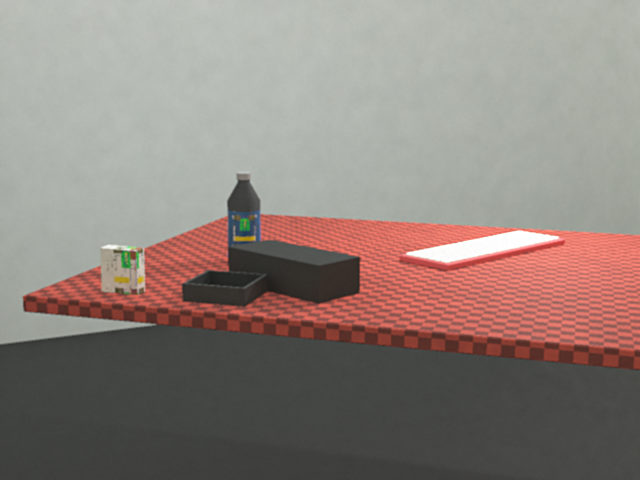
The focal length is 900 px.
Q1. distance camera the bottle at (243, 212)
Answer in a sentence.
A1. In this image, the depth of the bottle at (243, 212) is roughly 6.0 ft.

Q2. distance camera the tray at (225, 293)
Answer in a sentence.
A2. In this image, the depth of the tray at (225, 293) is roughly 5.0 ft.

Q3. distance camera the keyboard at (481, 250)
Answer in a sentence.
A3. In this image, the depth of the keyboard at (481, 250) is roughly 6.4 ft.

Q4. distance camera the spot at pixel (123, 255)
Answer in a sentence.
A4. In this image, the depth of the spot at pixel (123, 255) is roughly 5.2 ft.

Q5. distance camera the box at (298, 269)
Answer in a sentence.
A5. In this image, the depth of the box at (298, 269) is roughly 5.2 ft.

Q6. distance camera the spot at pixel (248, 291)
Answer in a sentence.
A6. In this image, the depth of the spot at pixel (248, 291) is roughly 5.1 ft.

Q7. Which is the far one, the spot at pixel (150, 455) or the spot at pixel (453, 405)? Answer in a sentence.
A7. Ranking the spot at pixel (150, 455) and the spot at pixel (453, 405) by depth, the farther comes out as the spot at pixel (453, 405).

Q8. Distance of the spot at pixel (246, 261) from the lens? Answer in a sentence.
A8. By my estimate, the spot at pixel (246, 261) is 5.5 ft from the camera.

